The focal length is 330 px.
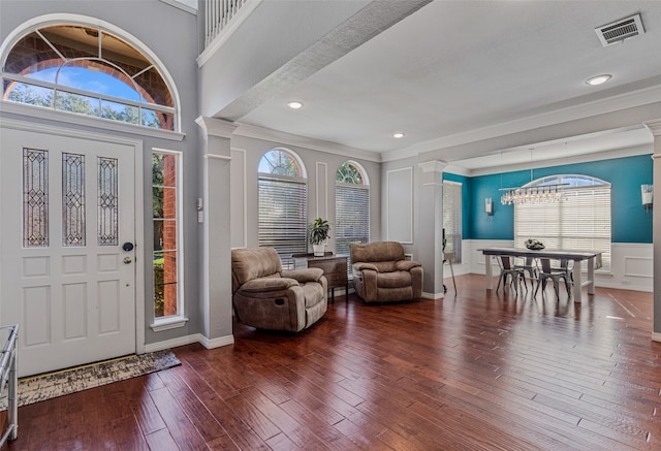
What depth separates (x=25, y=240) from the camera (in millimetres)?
2703

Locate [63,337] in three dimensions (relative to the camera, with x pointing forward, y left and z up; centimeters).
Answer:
(286, 229, -96)

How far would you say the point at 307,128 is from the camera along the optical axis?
16.2 feet

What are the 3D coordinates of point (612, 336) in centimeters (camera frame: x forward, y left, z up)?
(368, -312, -123)

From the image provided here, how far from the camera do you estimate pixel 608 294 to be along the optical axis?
591cm

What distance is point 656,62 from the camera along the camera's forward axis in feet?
9.59

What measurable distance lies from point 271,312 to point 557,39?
3637 mm

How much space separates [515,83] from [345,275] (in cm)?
352

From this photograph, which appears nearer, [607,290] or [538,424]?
[538,424]

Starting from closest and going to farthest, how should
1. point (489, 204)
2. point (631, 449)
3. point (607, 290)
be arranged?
point (631, 449), point (607, 290), point (489, 204)

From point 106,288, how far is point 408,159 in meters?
5.04

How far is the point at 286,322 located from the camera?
3.74 m

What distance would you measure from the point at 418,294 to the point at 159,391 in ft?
13.2

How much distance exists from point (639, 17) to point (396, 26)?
1651 millimetres

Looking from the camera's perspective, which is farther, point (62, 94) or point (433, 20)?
point (62, 94)

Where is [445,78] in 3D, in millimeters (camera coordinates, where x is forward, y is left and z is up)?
(3275, -1132, 1442)

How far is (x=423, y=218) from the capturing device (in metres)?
5.84

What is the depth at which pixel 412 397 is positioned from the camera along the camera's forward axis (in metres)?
2.41

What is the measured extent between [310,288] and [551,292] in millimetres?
4823

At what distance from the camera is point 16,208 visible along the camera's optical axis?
8.68 ft

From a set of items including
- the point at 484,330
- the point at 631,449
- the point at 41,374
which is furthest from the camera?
the point at 484,330

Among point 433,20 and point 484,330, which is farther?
point 484,330

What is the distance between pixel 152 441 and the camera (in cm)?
195
